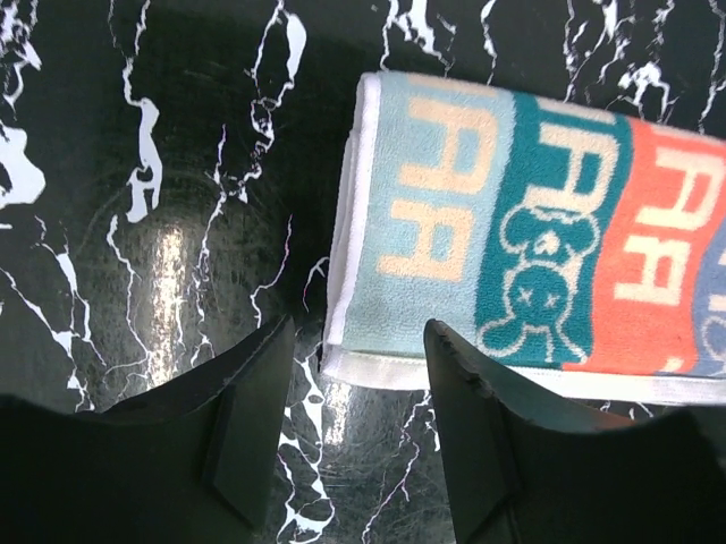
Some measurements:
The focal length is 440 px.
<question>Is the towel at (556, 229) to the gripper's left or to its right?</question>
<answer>right</answer>
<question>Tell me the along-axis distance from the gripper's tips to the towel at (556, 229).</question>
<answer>6.9 cm</answer>
